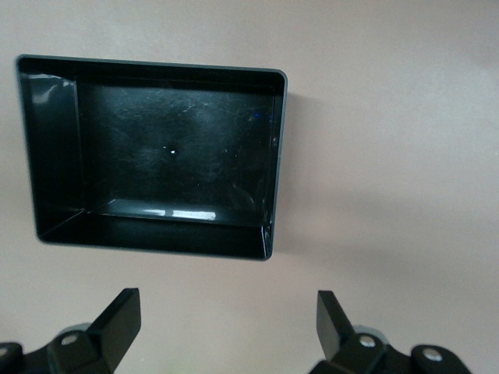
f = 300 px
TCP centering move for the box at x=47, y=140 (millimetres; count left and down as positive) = [+268, -96]
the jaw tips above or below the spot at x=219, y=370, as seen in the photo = above
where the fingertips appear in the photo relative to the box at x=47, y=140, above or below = below
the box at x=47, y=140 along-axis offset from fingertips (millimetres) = 263
